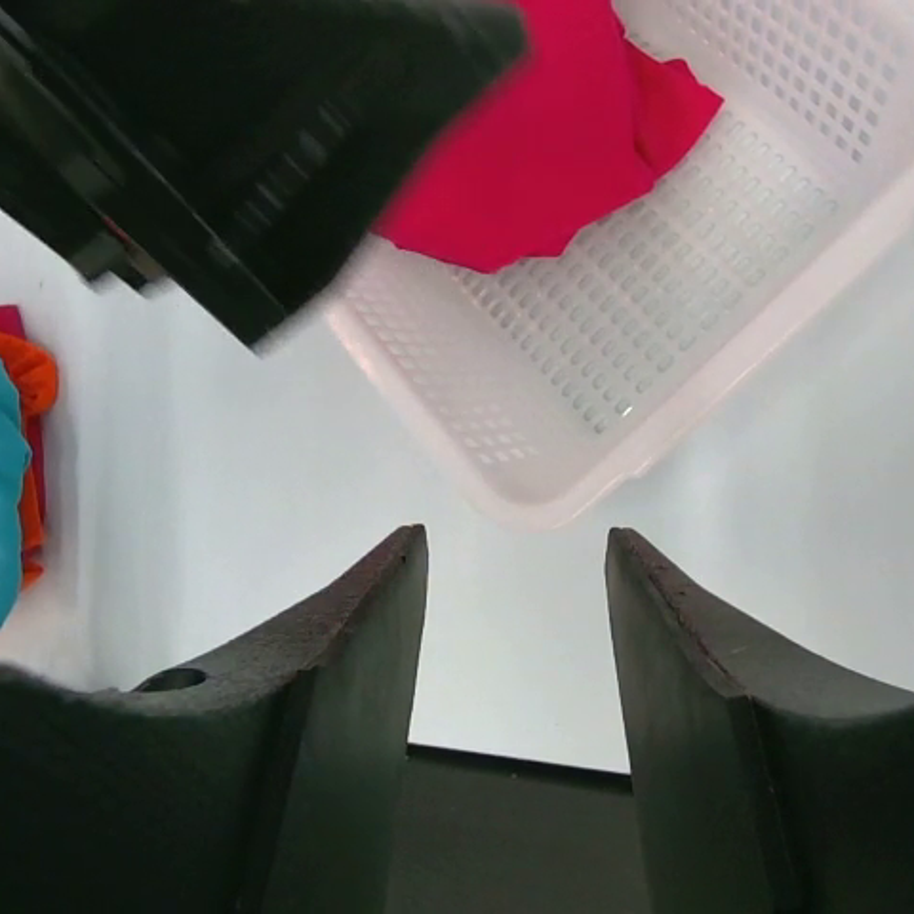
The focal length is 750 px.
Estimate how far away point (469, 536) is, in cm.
44.4
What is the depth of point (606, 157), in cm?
38.8
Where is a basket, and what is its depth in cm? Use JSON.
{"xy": [547, 376], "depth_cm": 43.0}
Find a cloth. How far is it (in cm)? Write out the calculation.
Location: (577, 134)
Edge pixels: (483, 271), (627, 40)
Size in the image = √((627 - 483)² + (271 - 40)²) = 272 px
Physical size ≈ 14.0 cm
Distance from the camera = focal length · physical size / size in the image = 750 · 14.0 / 272 = 38.6 cm
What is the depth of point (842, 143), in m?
0.370
